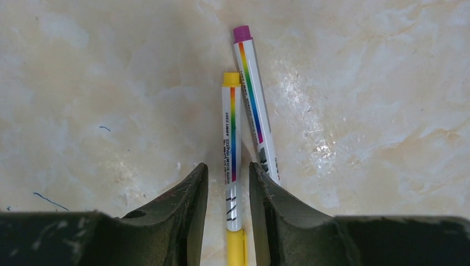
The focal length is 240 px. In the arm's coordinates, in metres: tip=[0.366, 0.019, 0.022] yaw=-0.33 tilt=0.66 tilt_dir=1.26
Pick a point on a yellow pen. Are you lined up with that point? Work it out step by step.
Yellow pen: pixel (231, 138)
Going straight down, the gripper lands at: (228, 167)
Offset right in the picture ~ 0.002 m
Offset up in the picture ~ 0.020 m
Picture right, in the arm's axes = (cos(yaw), sin(yaw)) = (cos(-0.33), sin(-0.33)) = (0.946, -0.324)
Picture up, in the arm's axes = (-sin(yaw), cos(yaw)) = (0.324, 0.946)
Move = offset right * picture right + offset up * picture up = 0.002 * (0.946, -0.324) + 0.020 * (0.324, 0.946) = (0.008, 0.018) m
New position = tip + move = (0.366, 0.019) + (0.008, 0.018) = (0.374, 0.037) m
Length of the move = sqrt(0.008**2 + 0.018**2) = 0.01970 m
Lined up (within 0.02 m)? 0.01970 < 0.02, so yes
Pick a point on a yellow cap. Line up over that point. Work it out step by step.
Yellow cap: pixel (235, 249)
Going straight down, the gripper lands at: (228, 167)
Offset right in the picture ~ 0.005 m
Offset up in the picture ~ -0.060 m
Picture right, in the arm's axes = (cos(yaw), sin(yaw)) = (cos(-0.33), sin(-0.33)) = (0.946, -0.324)
Picture up, in the arm's axes = (-sin(yaw), cos(yaw)) = (0.324, 0.946)
Move = offset right * picture right + offset up * picture up = 0.005 * (0.946, -0.324) + (-0.060) * (0.324, 0.946) = (-0.015, -0.058) m
New position = tip + move = (0.366, 0.019) + (-0.015, -0.058) = (0.351, -0.039) m
Length of the move = sqrt((-0.015)**2 + (-0.058)**2) = 0.060 m
Lined up before the move (within 0.02 m)? 0.060 >= 0.02, so no
